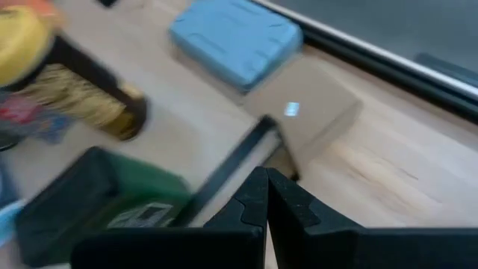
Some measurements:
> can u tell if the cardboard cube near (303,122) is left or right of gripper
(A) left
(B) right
(B)
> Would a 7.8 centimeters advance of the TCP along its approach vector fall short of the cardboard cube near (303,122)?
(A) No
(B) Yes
(B)
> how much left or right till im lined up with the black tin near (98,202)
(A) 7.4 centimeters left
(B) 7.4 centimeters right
(A)
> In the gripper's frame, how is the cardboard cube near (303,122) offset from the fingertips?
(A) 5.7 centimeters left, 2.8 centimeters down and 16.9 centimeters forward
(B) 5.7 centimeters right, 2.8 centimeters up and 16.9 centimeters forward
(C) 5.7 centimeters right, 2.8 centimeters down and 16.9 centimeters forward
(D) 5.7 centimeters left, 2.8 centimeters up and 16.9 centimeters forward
(C)
